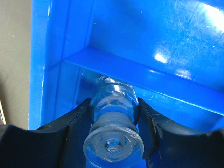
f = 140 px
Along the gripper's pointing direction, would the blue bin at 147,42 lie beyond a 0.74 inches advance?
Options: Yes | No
Yes
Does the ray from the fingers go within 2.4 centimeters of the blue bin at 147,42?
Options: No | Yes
No
